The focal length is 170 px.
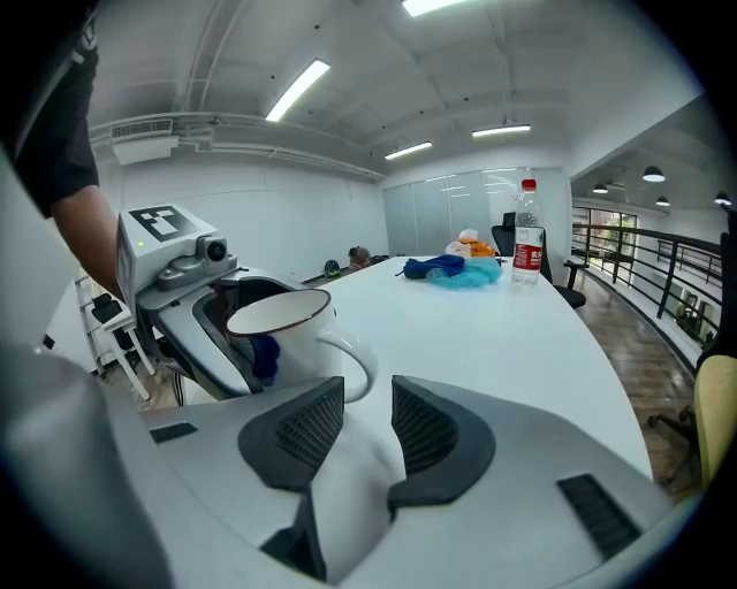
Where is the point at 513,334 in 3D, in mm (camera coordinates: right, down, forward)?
(192, 56, 184)

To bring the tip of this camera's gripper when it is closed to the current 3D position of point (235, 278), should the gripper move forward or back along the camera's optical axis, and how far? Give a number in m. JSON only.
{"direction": "forward", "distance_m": 0.029}

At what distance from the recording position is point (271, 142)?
2.493 metres

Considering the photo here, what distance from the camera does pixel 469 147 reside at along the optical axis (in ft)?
11.468

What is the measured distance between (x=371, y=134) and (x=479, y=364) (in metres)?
5.552

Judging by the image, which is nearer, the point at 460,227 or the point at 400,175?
the point at 460,227

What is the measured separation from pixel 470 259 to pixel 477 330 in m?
0.266

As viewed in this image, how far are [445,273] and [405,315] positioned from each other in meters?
0.176

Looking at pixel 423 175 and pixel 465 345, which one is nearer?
pixel 465 345

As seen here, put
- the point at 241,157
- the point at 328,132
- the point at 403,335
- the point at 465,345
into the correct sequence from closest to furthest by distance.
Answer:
the point at 465,345
the point at 403,335
the point at 241,157
the point at 328,132

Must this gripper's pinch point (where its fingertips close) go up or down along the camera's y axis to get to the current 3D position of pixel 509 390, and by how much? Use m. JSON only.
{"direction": "down", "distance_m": 0.035}

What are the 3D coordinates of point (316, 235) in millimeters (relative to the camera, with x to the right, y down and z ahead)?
(-1208, -1368, 4055)

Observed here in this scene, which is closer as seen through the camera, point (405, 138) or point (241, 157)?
point (241, 157)

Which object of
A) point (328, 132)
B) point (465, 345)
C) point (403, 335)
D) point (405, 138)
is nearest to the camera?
point (465, 345)

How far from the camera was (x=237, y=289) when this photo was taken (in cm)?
14.0

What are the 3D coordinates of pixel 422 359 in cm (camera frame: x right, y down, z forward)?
(6.3, 7.6, 18.1)

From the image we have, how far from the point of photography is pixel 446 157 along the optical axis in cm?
395.2

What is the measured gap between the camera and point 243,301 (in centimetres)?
14.8

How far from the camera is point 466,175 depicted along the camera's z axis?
3.786 metres

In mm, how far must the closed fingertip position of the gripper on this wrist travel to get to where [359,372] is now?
76

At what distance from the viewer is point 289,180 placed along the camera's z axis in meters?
3.338

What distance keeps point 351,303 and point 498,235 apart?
1613mm

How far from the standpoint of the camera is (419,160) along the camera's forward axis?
441.8 cm

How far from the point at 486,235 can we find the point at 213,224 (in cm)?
613.3

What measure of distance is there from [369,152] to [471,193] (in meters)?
3.084

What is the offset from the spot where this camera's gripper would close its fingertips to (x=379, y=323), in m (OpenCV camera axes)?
(0.029, -0.001, 0.168)

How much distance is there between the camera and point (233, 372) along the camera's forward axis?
2.83 inches
